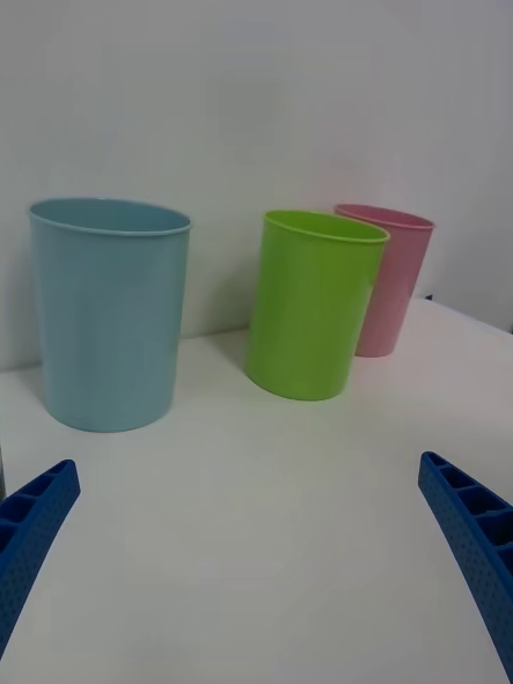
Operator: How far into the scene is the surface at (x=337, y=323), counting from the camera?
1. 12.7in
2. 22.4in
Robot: 2. 22.4in
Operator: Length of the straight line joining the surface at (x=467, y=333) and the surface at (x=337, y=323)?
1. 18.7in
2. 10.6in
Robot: 1. 18.7in
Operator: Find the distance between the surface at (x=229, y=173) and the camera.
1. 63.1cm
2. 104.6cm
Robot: 1. 63.1cm
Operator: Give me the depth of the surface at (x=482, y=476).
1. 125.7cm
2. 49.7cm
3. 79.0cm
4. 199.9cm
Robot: 2. 49.7cm
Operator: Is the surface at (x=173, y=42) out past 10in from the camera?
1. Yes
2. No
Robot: 1. Yes
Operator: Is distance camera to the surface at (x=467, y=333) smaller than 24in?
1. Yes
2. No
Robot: 2. No
